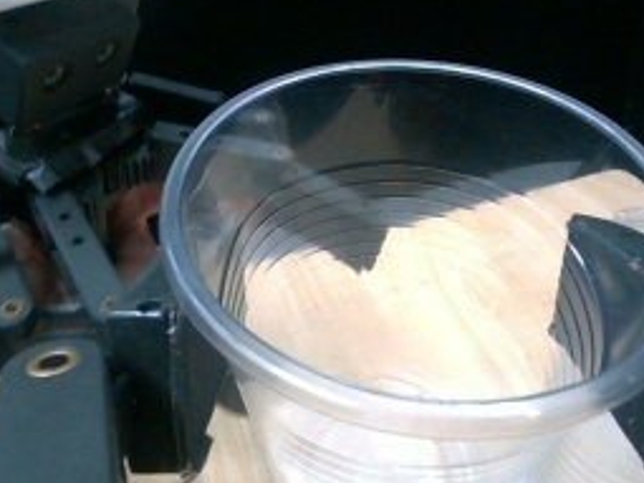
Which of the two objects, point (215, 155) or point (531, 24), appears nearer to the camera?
point (215, 155)

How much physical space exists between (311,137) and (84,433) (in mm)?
75

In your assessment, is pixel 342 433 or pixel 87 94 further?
pixel 87 94

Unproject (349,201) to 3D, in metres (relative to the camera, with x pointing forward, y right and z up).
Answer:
(0.135, 0.007, 0.010)

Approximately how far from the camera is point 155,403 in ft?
0.252

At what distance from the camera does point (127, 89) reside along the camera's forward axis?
19.6 cm

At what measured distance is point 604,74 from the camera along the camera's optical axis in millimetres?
1246

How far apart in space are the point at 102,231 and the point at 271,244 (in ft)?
0.311

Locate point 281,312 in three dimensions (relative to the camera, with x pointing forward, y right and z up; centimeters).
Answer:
(13.2, -0.9, -1.7)

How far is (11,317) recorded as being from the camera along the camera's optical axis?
0.135 meters

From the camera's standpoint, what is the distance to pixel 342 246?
0.471 ft

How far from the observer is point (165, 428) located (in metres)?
0.078

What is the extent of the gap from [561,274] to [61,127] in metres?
0.154

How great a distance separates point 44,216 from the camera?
157 mm

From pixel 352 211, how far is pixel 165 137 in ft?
0.268

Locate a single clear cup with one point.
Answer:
(420,294)

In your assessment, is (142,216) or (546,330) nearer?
(546,330)

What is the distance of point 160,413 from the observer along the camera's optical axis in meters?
0.077
